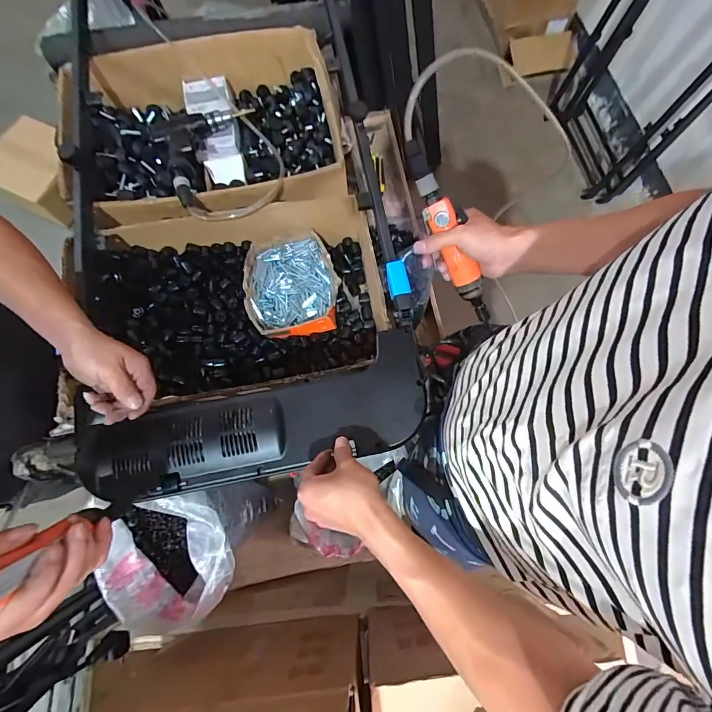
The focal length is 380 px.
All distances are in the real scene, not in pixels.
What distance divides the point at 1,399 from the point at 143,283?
0.281m

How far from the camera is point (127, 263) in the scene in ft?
2.377

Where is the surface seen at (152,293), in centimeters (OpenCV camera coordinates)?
(-37.3, -11.5, 72.5)

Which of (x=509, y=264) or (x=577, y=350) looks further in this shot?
(x=509, y=264)

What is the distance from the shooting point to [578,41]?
1962mm

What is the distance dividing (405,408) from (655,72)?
6.697 feet

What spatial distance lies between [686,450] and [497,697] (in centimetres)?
25.1

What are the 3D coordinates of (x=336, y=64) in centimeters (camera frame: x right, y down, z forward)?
(-3.5, -55.4, 73.8)

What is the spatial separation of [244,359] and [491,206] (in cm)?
179.2

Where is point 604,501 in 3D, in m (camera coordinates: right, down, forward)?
(0.135, 0.079, 0.202)

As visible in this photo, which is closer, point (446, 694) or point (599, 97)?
point (446, 694)

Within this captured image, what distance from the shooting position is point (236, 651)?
25.04 inches

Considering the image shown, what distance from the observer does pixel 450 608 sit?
32.1 centimetres

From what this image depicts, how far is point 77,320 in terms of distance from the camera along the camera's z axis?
0.504 meters

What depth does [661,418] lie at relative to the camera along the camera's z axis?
7.33 inches

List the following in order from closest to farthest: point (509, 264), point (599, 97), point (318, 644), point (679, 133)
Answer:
point (509, 264)
point (318, 644)
point (679, 133)
point (599, 97)

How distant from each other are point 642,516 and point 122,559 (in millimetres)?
714

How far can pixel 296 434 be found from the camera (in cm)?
52.5

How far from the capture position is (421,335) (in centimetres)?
93.4

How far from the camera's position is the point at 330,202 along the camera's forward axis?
70.1cm

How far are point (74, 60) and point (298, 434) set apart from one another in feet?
2.994

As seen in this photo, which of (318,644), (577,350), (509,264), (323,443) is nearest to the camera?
(577,350)

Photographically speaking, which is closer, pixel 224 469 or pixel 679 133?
pixel 224 469
